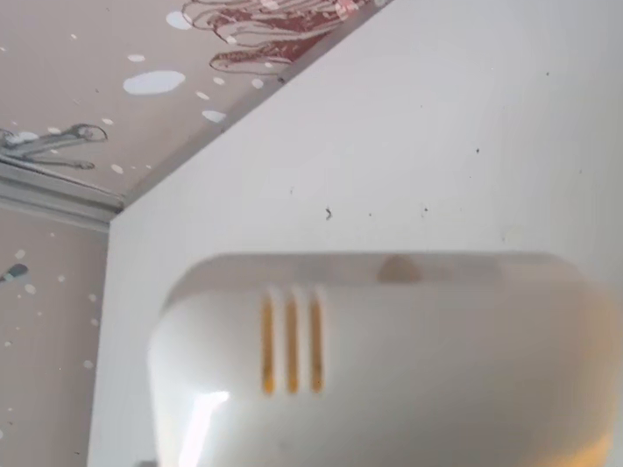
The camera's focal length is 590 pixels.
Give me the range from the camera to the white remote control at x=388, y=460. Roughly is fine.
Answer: 59 mm
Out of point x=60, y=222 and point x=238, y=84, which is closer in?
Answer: point x=238, y=84
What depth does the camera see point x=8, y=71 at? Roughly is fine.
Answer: 569 mm
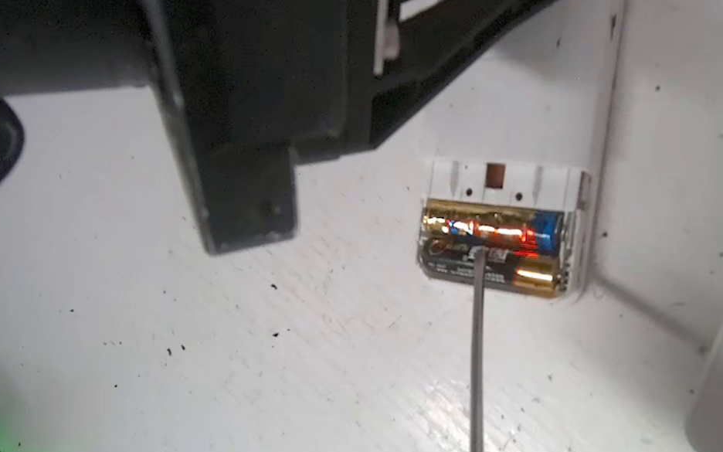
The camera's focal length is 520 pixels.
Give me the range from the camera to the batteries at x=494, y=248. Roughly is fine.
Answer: 143 mm
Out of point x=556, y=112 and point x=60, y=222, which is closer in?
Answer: point x=556, y=112
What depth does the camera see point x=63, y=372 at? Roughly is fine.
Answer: 314 mm
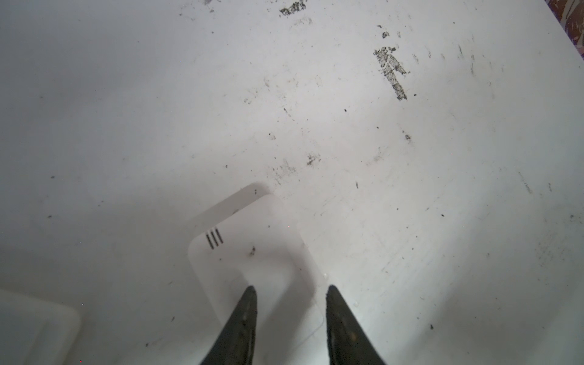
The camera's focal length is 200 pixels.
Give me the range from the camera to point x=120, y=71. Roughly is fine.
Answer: 118 mm
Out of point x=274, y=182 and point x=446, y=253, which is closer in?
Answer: point x=274, y=182
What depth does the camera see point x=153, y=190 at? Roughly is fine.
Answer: 110 mm
